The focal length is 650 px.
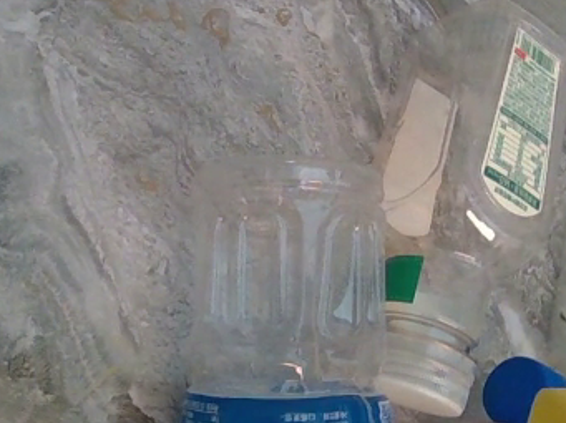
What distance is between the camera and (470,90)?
0.852 feet

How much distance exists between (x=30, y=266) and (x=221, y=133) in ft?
0.29

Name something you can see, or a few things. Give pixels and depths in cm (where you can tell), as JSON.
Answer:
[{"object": "green-and-white label", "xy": [522, 115], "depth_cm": 25.9}, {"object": "clear Pocari bottle", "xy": [289, 397]}, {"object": "white-capped bottle", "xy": [424, 364], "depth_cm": 23.4}]

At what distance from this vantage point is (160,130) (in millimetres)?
240

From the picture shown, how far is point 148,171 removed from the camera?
23.5 cm

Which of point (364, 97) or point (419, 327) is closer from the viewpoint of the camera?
point (419, 327)

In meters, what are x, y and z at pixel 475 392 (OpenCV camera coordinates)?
(0.084, 0.080, 0.305)

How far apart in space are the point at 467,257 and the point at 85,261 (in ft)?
0.45

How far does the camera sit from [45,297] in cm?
20.7

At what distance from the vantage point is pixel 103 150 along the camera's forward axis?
227 mm

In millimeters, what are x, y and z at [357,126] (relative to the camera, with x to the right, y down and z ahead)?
(32, -38, 293)

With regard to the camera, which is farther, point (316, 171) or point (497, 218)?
point (497, 218)

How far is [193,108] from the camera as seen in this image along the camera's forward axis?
249 millimetres

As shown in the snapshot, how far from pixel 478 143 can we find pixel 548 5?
0.19 metres

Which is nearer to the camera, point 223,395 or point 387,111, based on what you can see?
point 223,395

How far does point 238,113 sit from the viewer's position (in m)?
0.26

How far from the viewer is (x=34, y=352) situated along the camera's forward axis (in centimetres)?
20.2

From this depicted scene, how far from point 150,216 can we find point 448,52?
5.93 inches
